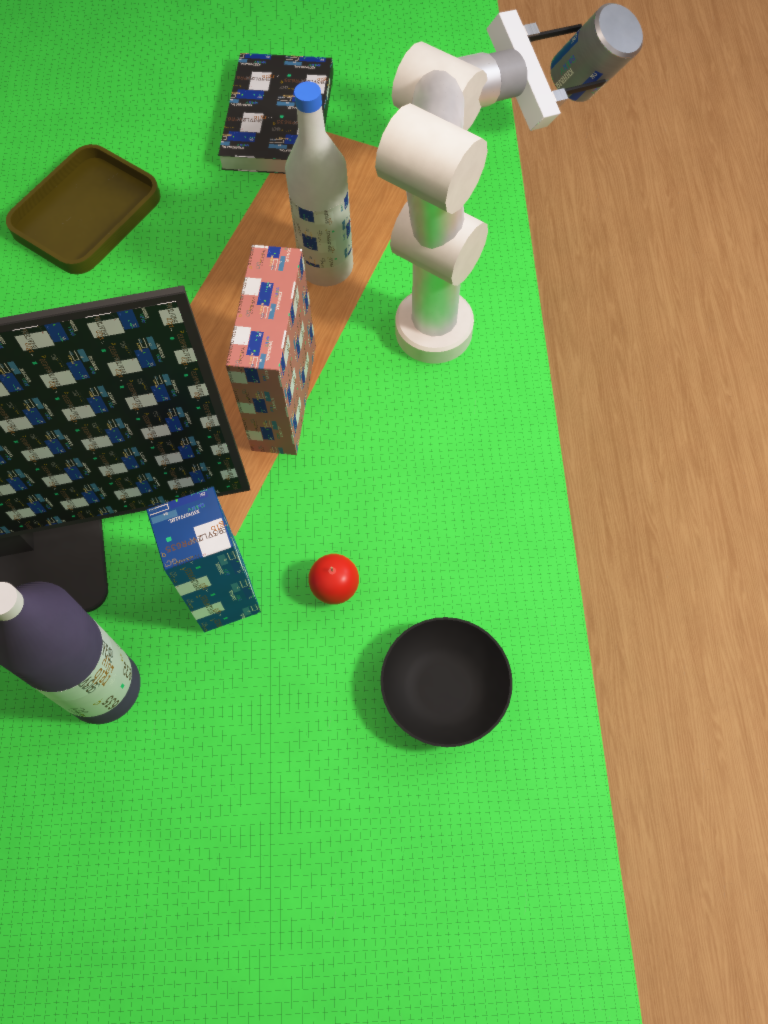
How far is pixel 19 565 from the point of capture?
1154mm

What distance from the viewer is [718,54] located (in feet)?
8.601

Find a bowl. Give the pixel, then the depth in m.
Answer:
[446, 682], 1.093 m

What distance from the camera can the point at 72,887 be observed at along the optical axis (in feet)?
3.324

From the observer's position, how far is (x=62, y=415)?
2.940 feet

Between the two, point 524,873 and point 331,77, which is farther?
point 331,77

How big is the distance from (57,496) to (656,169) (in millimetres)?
1973

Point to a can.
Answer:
[597, 50]

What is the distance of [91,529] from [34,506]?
134 mm

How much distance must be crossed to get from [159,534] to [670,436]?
148.2 cm

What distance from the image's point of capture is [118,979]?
97.6 cm

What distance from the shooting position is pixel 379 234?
1365 millimetres

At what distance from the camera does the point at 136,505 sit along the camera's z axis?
1.090 m

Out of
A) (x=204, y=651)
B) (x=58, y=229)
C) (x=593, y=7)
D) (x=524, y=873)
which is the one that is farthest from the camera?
(x=593, y=7)

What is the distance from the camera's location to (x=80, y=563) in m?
1.154

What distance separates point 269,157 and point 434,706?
0.831 m

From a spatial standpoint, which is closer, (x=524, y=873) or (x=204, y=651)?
(x=524, y=873)

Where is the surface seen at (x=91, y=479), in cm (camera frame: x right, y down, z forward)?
(-31.2, -3.5, 101.6)

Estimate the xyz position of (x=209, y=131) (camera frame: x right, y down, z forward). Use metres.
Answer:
(-0.266, -0.580, 1.451)
